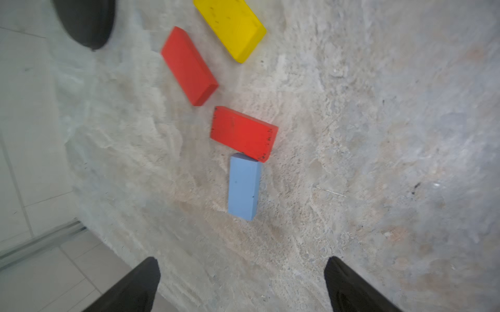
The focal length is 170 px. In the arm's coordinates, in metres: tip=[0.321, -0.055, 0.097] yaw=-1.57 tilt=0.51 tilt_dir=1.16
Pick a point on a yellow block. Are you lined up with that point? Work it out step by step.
Yellow block: at (231, 26)
Where the gripper would land: (282, 196)
Error right in the picture ≈ -0.041 m
Error up in the picture ≈ 0.132 m
Picture right, in the arm's axes = (cos(yaw), sin(yaw)) = (cos(-1.57), sin(-1.57)) = (0.001, -1.000)
Picture up, in the arm's axes = (-sin(yaw), cos(yaw)) = (1.000, 0.001)
Move = error right * picture right + error up * picture up = -0.041 * (0.001, -1.000) + 0.132 * (1.000, 0.001) = (0.132, 0.041) m
Target = tip + move = (0.321, -0.055) + (0.132, 0.041) = (0.453, -0.014) m
Length of the move = sqrt(0.132^2 + 0.041^2) = 0.138 m
Lined up (within 0.02 m)? 0.138 >= 0.02, so no
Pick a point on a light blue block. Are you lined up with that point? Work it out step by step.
Light blue block: at (244, 188)
Where the gripper would land: (282, 196)
Error right in the picture ≈ -0.034 m
Error up in the picture ≈ 0.008 m
Picture right, in the arm's axes = (cos(yaw), sin(yaw)) = (cos(-1.57), sin(-1.57)) = (0.001, -1.000)
Picture up, in the arm's axes = (-sin(yaw), cos(yaw)) = (1.000, 0.001)
Move = error right * picture right + error up * picture up = -0.034 * (0.001, -1.000) + 0.008 * (1.000, 0.001) = (0.008, 0.034) m
Target = tip + move = (0.321, -0.055) + (0.008, 0.034) = (0.329, -0.021) m
Length of the move = sqrt(0.008^2 + 0.034^2) = 0.035 m
Lined up (within 0.02 m)? 0.035 >= 0.02, so no
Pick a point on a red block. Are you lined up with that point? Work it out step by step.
Red block: at (243, 133)
Where the gripper would land: (282, 196)
Error right in the picture ≈ -0.033 m
Error up in the picture ≈ 0.057 m
Picture right, in the arm's axes = (cos(yaw), sin(yaw)) = (cos(-1.57), sin(-1.57)) = (0.001, -1.000)
Picture up, in the arm's axes = (-sin(yaw), cos(yaw)) = (1.000, 0.001)
Move = error right * picture right + error up * picture up = -0.033 * (0.001, -1.000) + 0.057 * (1.000, 0.001) = (0.057, 0.033) m
Target = tip + move = (0.321, -0.055) + (0.057, 0.033) = (0.378, -0.022) m
Length of the move = sqrt(0.057^2 + 0.033^2) = 0.066 m
Lined up (within 0.02 m)? 0.066 >= 0.02, so no
